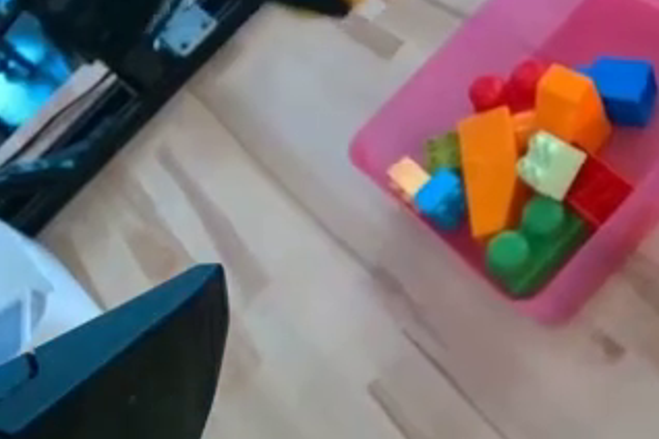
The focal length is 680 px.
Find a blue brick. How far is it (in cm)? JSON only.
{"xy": [622, 77], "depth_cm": 44.2}
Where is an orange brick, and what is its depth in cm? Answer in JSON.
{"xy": [568, 108], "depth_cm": 41.7}
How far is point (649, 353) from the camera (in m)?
0.385
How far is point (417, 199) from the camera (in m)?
0.463
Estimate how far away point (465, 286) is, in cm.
45.6
